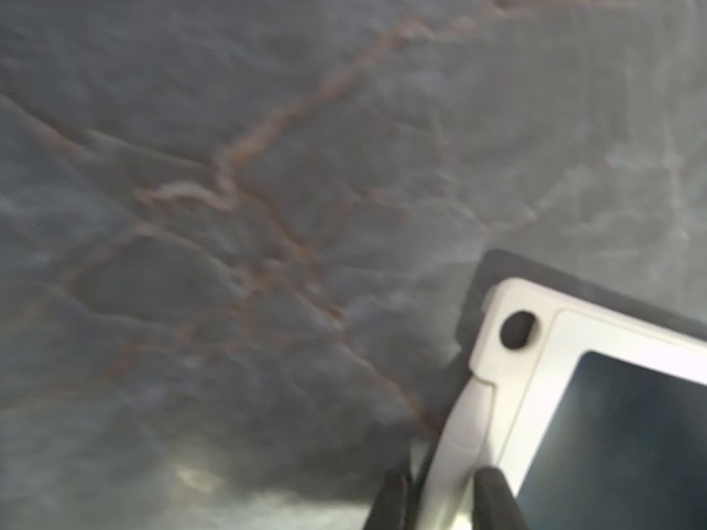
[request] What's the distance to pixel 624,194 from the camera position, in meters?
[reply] Around 0.083 m.
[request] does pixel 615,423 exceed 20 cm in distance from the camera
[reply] no
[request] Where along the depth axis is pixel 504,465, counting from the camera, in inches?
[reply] I'd estimate 3.8 in.
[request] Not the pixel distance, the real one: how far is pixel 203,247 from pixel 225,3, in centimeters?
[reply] The distance is about 3.6 cm.
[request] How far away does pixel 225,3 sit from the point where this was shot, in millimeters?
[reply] It's 71 mm away.
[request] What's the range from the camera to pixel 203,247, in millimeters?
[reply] Approximately 83 mm.
